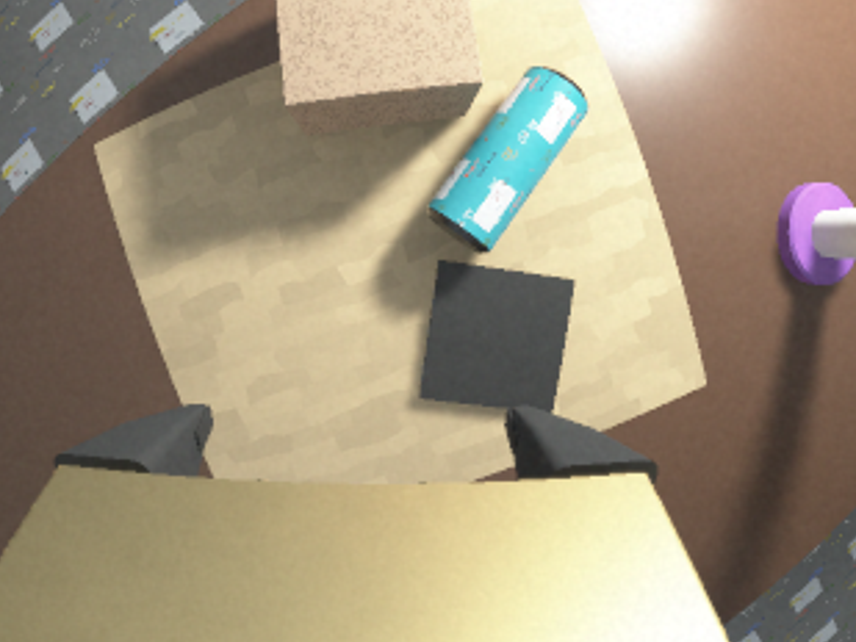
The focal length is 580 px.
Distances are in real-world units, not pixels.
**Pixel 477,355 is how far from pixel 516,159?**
14.5 cm

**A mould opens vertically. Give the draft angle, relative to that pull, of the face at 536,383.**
90 deg

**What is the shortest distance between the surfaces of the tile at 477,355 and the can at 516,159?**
1.1 cm

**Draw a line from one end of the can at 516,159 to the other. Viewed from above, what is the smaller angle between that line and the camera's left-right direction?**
54 deg

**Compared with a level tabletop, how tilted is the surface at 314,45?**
0 deg

